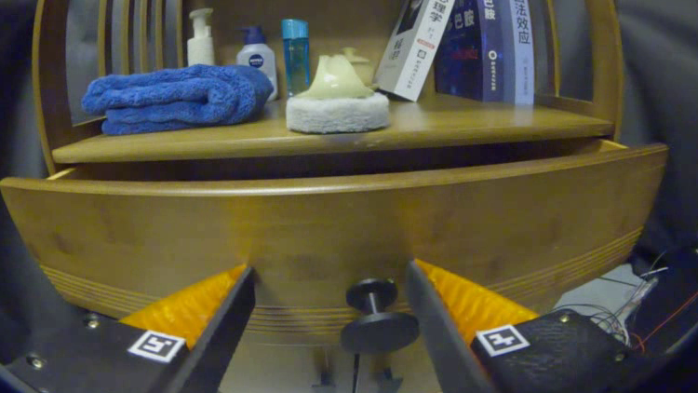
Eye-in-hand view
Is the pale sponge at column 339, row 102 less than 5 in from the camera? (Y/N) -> N
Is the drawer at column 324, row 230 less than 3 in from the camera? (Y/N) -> N
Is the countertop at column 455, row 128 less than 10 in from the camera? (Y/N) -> Y
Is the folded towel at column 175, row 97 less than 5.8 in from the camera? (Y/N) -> N
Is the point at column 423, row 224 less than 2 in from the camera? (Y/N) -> N
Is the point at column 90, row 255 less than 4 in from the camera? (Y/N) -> N
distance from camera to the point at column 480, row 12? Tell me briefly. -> The point at column 480, row 12 has a depth from the camera of 11.8 in.
